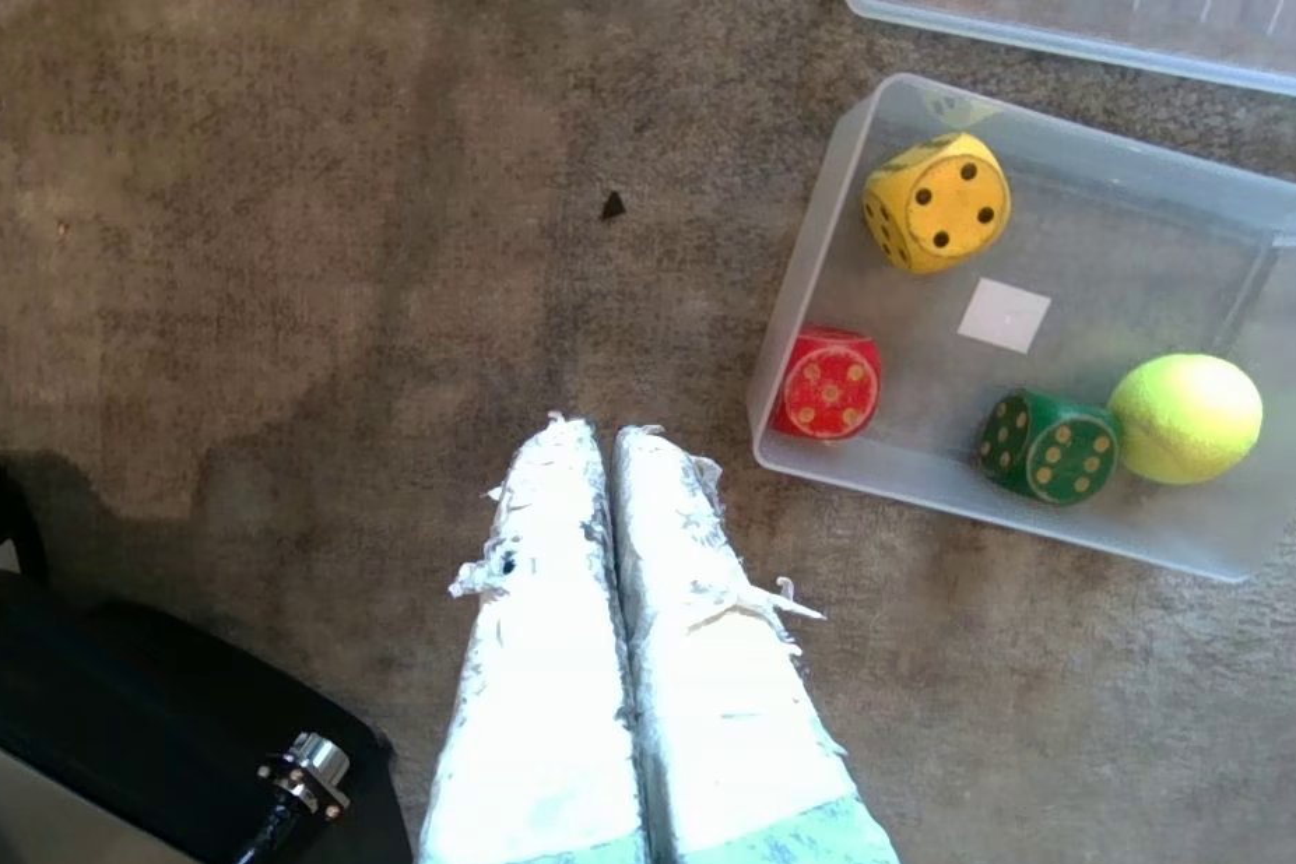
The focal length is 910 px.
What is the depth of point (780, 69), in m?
0.43
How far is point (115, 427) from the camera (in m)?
0.51
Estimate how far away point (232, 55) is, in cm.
44.1
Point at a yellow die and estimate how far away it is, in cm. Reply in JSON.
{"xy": [937, 203], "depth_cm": 40.5}
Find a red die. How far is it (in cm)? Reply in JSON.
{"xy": [829, 385], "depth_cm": 43.6}
